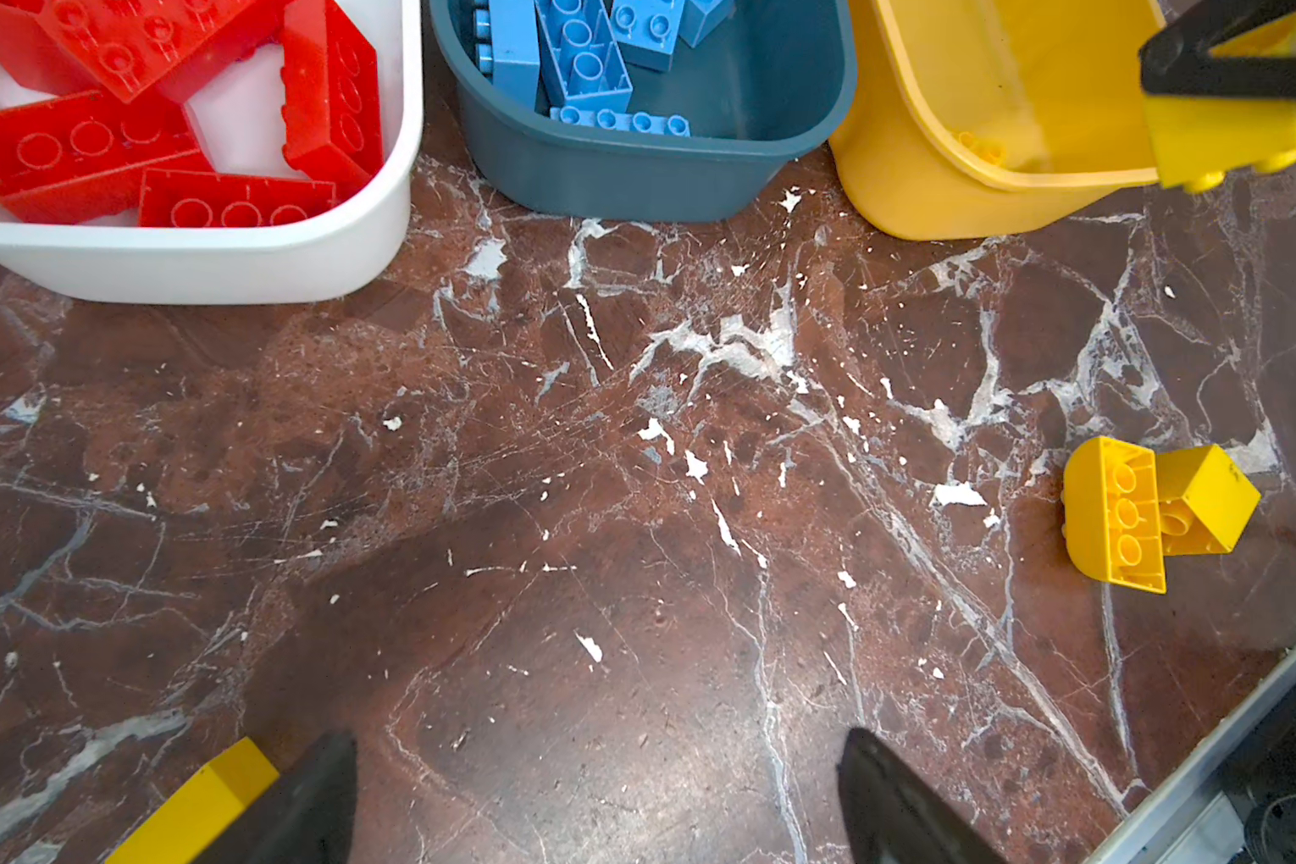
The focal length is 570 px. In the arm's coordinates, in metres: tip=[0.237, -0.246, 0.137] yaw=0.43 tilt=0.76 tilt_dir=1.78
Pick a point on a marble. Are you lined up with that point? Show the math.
Marble: at (596, 512)
Where the gripper would land, going straight down: (519, 680)
Offset right in the image ~ 0.030 m
Offset up in the image ~ 0.060 m
Image right, in the arm's axes = (cos(yaw), sin(yaw)) = (cos(0.43), sin(0.43)) = (0.909, 0.417)
Image up, in the arm's axes = (-sin(yaw), cos(yaw)) = (-0.417, 0.909)
Move = offset right * image right + offset up * image up = 0.030 * (0.909, 0.417) + 0.060 * (-0.417, 0.909) = (0.002, 0.067) m
Target = tip + move = (0.237, -0.246) + (0.002, 0.067) = (0.239, -0.179) m
Distance to move = sqrt(0.002**2 + 0.067**2) = 0.067 m
Lined up (within 0.02 m)? 0.067 >= 0.02, so no
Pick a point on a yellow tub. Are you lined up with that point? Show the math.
Yellow tub: at (1020, 77)
Where the gripper would land, going straight down: (519, 680)
Offset right in the image ~ 0.278 m
Offset up in the image ~ 0.302 m
Image right, in the arm's axes = (cos(yaw), sin(yaw)) = (cos(0.43), sin(0.43)) = (0.909, 0.417)
Image up, in the arm's axes = (-sin(yaw), cos(yaw)) = (-0.417, 0.909)
Move = offset right * image right + offset up * image up = 0.278 * (0.909, 0.417) + 0.302 * (-0.417, 0.909) = (0.127, 0.390) m
Target = tip + move = (0.237, -0.246) + (0.127, 0.390) = (0.364, 0.144) m
Distance to move = sqrt(0.127**2 + 0.390**2) = 0.410 m
Lined up (within 0.02 m)? 0.410 >= 0.02, so no
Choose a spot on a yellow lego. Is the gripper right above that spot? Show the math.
Yellow lego: at (1206, 494)
Where the gripper would land, going straight down: (519, 680)
Offset right in the image ~ 0.311 m
Offset up in the image ~ 0.071 m
Image right, in the arm's axes = (cos(yaw), sin(yaw)) = (cos(0.43), sin(0.43)) = (0.909, 0.417)
Image up, in the arm's axes = (-sin(yaw), cos(yaw)) = (-0.417, 0.909)
Move = offset right * image right + offset up * image up = 0.311 * (0.909, 0.417) + 0.071 * (-0.417, 0.909) = (0.253, 0.194) m
Target = tip + move = (0.237, -0.246) + (0.253, 0.194) = (0.490, -0.052) m
Distance to move = sqrt(0.253**2 + 0.194**2) = 0.319 m
Lined up (within 0.02 m)? 0.319 >= 0.02, so no
